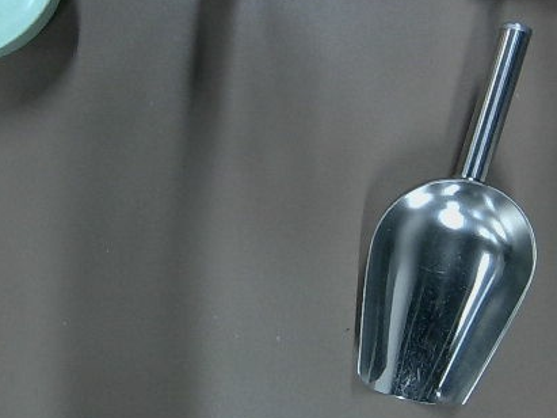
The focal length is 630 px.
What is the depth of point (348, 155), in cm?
41.4
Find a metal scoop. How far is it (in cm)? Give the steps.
Location: (451, 249)
Edges: (414, 190), (534, 250)
Apparent span = √((534 - 414)² + (250 - 190)²) = 134 px
Physical span ≈ 7.9 cm
Distance from the camera = focal length × physical span / apparent span = 630 × 7.9 / 134 = 37.1 cm
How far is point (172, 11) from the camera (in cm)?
41.9
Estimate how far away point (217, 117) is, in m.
0.415
